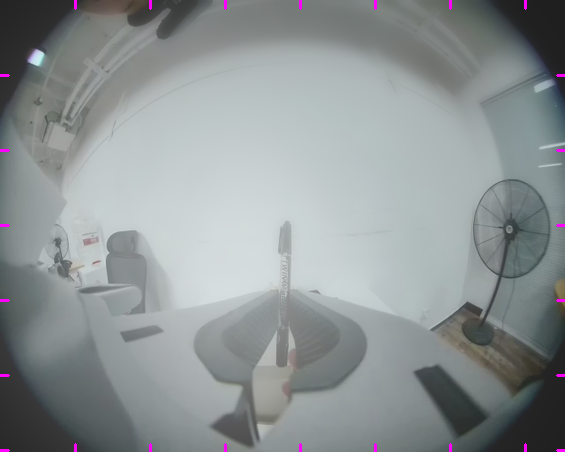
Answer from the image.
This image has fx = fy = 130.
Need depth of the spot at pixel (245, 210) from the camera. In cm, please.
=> 62 centimeters
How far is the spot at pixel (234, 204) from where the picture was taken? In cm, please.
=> 62 centimeters
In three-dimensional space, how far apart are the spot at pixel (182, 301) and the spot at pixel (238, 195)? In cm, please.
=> 77 centimeters
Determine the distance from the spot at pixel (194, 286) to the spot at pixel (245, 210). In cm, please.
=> 55 centimeters
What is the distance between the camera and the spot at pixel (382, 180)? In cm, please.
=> 60 centimeters
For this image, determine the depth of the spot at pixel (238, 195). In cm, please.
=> 62 centimeters
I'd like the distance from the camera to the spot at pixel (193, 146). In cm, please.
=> 60 centimeters
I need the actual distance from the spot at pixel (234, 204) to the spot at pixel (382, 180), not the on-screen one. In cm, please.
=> 78 centimeters
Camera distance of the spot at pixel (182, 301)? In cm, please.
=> 66 centimeters
